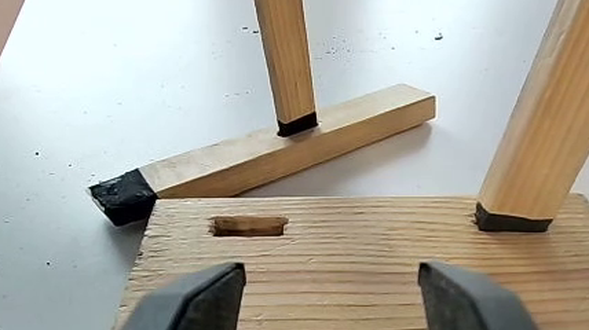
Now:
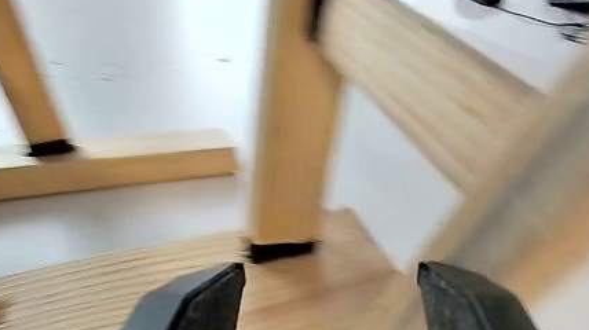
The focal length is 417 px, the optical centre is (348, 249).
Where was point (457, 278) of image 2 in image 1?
on the gripper
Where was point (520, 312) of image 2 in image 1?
on the gripper
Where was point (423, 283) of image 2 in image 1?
on the gripper
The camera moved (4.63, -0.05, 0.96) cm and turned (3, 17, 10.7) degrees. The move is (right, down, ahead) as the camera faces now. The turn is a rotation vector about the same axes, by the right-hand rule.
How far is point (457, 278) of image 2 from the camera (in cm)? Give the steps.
In image 1: it moves with the camera, so can't triangulate
Depth by eye ≈ 8.6 cm
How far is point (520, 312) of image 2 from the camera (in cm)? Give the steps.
In image 1: it moves with the camera, so can't triangulate
Depth by eye ≈ 7.1 cm
